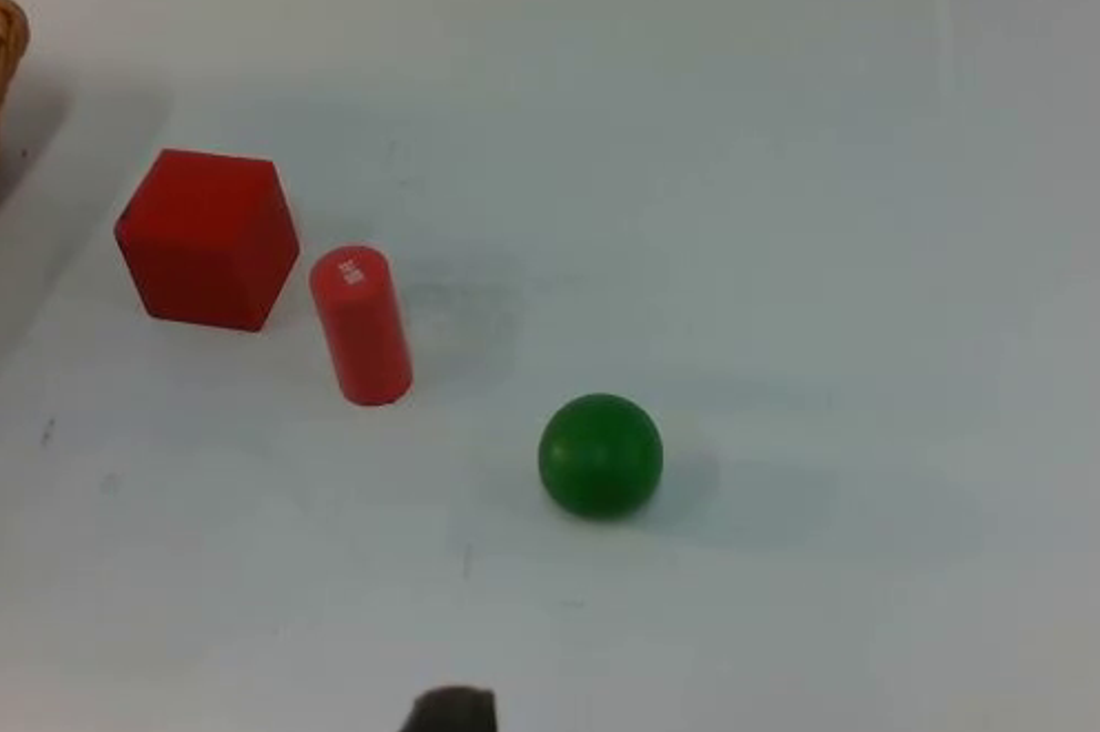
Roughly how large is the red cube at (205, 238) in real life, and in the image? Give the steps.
Actual size ≈ 7.6 cm
Edges: (115, 228), (298, 250)
Size in pixels = √((298 − 115)² + (250 − 228)²) = 184 px
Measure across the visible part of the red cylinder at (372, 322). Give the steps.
Actual size ≈ 2.7 cm
Edges: (326, 334), (400, 316)
Size in pixels = √((400 − 326)² + (334 − 316)²) = 76 px
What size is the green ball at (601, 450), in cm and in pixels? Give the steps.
Actual size ≈ 4.2 cm
Edges: (601, 395), (601, 517)
Size in pixels = 517 − 395 = 122 px
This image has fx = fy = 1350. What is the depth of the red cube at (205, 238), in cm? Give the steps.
Distance = focal length × actual size / size in pixels = 1350 × 7.6 / 184 = 55.8 cm
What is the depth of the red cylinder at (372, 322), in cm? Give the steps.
Distance = focal length × actual size / size in pixels = 1350 × 2.7 / 76 = 48.0 cm
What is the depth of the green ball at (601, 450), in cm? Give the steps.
Distance = focal length × actual size / size in pixels = 1350 × 4.2 / 122 = 46.5 cm
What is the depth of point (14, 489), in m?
0.499
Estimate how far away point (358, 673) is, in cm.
44.2
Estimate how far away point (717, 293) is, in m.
0.550
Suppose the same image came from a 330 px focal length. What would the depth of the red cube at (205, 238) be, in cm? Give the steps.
Distance = focal length × actual size / size in pixels = 330 × 7.6 / 184 = 13.6 cm
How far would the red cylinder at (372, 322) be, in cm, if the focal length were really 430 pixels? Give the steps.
Distance = focal length × actual size / size in pixels = 430 × 2.7 / 76 = 15.3 cm
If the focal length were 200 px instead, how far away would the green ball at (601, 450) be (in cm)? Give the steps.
Distance = focal length × actual size / size in pixels = 200 × 4.2 / 122 = 6.9 cm
